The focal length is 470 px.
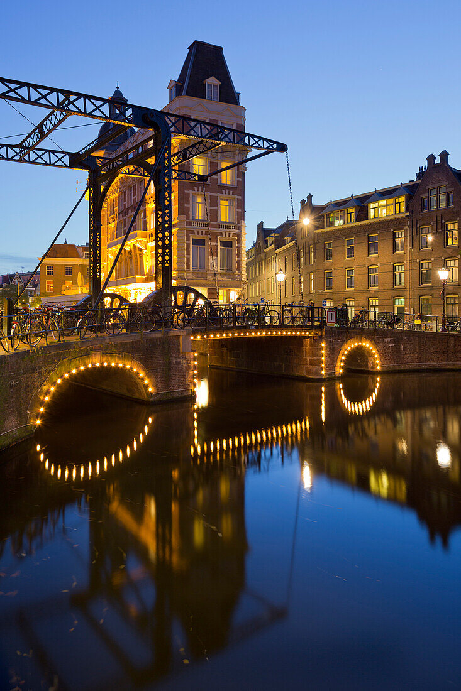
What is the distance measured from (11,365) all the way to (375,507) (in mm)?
9481

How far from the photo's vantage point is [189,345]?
19.4 meters

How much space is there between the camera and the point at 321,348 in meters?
26.5

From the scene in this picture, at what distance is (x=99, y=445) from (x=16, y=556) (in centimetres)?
637

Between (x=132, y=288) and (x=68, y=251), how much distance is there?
107 feet

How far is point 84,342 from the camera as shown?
15.5 metres

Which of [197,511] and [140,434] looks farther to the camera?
[140,434]

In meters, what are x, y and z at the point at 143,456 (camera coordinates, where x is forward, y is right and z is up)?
(13.22, -2.46, -3.13)

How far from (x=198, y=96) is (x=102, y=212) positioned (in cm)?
1723

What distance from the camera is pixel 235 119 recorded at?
1266 inches

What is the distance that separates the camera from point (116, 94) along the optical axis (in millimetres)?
40344

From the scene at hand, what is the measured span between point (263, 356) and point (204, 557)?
76.9 feet

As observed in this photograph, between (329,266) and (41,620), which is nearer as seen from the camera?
(41,620)

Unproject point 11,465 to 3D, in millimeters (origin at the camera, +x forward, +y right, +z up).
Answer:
(11859, -5536, -3046)

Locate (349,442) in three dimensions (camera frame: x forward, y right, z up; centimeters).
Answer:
(1503, 381, -312)

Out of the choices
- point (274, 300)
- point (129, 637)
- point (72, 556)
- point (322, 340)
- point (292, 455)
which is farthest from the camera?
point (274, 300)

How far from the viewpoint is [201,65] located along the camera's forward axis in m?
32.3

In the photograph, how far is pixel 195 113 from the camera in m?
30.8

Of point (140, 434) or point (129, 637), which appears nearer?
point (129, 637)

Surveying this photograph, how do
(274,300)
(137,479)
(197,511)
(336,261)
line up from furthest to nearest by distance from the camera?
1. (274,300)
2. (336,261)
3. (137,479)
4. (197,511)

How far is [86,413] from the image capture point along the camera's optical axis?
18.2m

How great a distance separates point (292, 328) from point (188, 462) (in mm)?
13032

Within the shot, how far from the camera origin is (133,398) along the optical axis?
20094 mm
